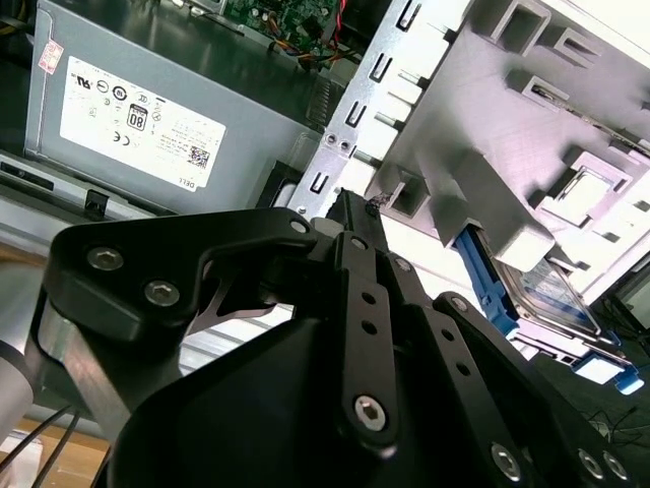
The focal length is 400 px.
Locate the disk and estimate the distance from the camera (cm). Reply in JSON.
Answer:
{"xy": [555, 295], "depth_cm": 31.0}

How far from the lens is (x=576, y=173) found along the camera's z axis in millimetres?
354

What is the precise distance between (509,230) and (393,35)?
0.475 ft

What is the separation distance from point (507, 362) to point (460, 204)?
0.940 feet

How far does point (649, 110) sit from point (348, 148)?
305mm

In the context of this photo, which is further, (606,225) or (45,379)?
(606,225)

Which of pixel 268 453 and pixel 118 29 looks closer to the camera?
pixel 268 453

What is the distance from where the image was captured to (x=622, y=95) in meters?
0.327

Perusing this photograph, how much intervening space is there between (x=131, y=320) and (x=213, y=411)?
0.84 inches

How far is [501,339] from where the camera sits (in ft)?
0.358

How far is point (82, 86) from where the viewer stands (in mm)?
192

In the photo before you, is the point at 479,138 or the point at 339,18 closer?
the point at 339,18

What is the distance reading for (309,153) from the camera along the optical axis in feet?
0.670

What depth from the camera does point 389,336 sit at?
8.4 centimetres

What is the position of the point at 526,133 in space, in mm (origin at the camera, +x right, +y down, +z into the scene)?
(177, -94, 348)

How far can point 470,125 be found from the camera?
34.6cm

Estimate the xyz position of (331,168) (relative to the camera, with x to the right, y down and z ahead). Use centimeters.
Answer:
(0.4, -3.5, 19.4)

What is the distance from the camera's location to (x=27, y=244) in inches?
17.07
